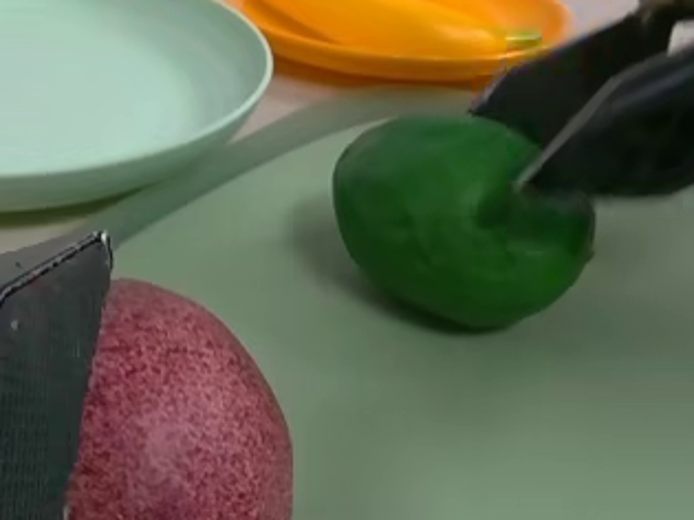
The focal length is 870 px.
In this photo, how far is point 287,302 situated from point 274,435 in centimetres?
9.5

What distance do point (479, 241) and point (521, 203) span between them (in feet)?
0.044

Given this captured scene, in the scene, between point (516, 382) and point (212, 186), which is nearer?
point (516, 382)

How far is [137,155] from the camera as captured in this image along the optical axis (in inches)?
10.20

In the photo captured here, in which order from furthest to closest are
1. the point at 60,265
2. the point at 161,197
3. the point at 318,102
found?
1. the point at 318,102
2. the point at 161,197
3. the point at 60,265

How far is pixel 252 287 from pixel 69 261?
0.153 m

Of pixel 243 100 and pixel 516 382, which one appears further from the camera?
pixel 243 100

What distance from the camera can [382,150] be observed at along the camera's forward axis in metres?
0.225

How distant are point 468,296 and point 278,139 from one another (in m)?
0.126

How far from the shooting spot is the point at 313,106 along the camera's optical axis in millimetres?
350

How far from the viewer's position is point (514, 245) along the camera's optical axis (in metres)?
0.213

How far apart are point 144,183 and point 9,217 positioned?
4.2cm

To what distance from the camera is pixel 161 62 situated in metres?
0.353

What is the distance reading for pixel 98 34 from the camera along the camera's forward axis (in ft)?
1.202

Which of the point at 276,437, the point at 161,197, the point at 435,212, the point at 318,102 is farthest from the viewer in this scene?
the point at 318,102

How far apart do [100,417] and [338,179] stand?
0.119 m

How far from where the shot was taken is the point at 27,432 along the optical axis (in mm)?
77

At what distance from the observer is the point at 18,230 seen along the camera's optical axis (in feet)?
0.837

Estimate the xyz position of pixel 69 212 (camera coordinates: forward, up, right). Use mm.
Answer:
(264, 15, -85)

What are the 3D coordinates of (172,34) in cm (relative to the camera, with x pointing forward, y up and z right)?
(36.8, 9.8, -7.5)

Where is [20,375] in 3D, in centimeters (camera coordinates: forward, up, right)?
(7.6, -1.0, -2.8)

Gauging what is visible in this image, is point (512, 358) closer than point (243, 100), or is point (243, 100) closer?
point (512, 358)

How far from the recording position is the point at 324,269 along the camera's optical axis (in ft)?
0.829
